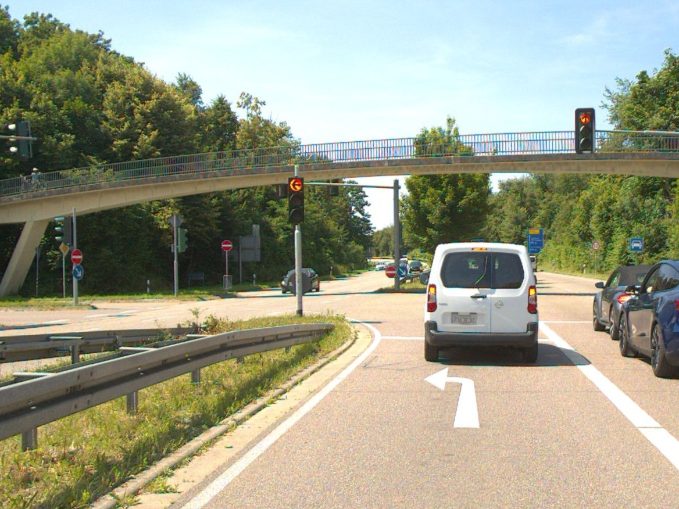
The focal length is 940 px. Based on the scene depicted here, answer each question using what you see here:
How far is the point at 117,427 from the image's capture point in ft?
26.9

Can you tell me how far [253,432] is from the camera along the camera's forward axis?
8.58m

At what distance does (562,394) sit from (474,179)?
46200 mm

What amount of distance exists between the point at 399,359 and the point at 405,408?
490cm

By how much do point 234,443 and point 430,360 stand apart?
6838 millimetres

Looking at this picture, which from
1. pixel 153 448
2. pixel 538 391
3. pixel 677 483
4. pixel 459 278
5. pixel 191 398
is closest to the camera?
pixel 677 483

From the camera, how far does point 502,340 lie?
45.7ft

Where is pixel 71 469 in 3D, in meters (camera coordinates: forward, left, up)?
(6.59, 1.81, -1.40)

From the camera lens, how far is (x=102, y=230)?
62988 millimetres

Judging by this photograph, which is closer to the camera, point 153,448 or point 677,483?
point 677,483

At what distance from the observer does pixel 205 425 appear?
8.50m

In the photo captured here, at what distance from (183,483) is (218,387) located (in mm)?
4092

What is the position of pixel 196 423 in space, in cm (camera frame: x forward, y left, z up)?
(867, 128, -146)

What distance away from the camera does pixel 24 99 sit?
63.8m

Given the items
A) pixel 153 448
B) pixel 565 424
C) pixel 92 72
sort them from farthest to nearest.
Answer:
pixel 92 72 → pixel 565 424 → pixel 153 448

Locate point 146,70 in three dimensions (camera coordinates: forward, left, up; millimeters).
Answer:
(70410, 13944, 12773)

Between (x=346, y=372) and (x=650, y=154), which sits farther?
(x=650, y=154)

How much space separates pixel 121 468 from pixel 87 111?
6415 cm

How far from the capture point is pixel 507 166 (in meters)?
44.7

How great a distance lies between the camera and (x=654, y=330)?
12.8m

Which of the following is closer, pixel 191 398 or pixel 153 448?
pixel 153 448

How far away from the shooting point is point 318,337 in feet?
55.0

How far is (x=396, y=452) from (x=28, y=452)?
2749mm
